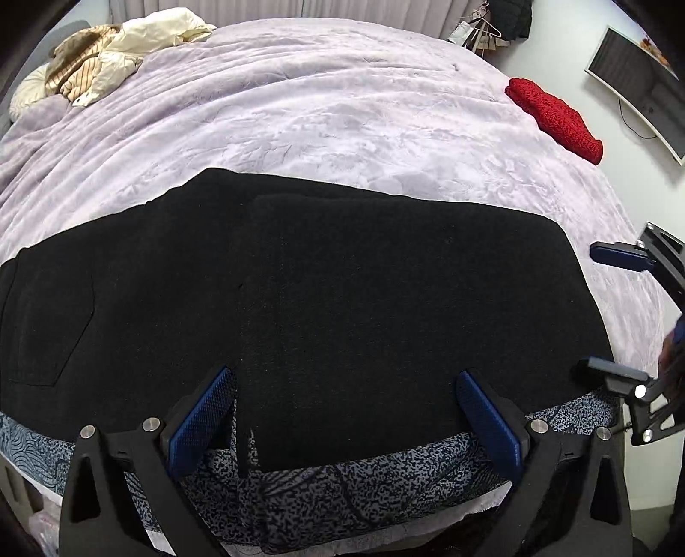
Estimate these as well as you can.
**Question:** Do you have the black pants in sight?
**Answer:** yes

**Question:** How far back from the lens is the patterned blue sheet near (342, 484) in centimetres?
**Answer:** roughly 8.1 centimeters

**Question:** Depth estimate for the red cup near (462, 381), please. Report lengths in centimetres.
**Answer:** not in frame

